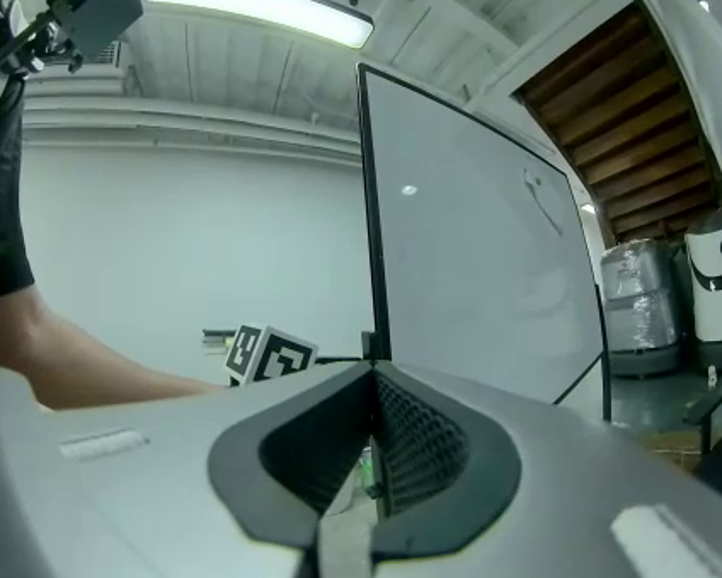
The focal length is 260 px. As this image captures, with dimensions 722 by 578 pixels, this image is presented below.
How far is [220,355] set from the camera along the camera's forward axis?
1714 millimetres

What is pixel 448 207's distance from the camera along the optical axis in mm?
495

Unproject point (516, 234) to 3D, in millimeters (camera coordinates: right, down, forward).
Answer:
(419, -134, 612)

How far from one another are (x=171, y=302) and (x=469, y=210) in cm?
195.4

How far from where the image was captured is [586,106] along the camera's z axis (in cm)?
127.9

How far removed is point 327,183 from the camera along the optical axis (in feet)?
7.18

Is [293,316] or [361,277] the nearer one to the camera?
[293,316]

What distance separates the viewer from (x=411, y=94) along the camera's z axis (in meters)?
0.50

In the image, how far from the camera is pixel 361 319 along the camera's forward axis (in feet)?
7.11

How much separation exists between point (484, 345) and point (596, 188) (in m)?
2.58

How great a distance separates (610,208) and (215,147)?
3698 millimetres

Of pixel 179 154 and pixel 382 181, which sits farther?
pixel 179 154

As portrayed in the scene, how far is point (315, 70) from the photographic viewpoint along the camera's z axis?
4.679ft

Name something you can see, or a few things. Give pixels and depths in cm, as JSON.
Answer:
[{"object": "grey panel", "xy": [484, 265], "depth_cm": 52.4}]

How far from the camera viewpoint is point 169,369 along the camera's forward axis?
1567 millimetres

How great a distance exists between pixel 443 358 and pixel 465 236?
25.4 centimetres

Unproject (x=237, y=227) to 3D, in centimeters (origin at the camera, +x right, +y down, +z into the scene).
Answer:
(-96.7, -45.0, 186.1)

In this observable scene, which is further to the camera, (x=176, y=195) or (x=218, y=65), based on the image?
(x=176, y=195)
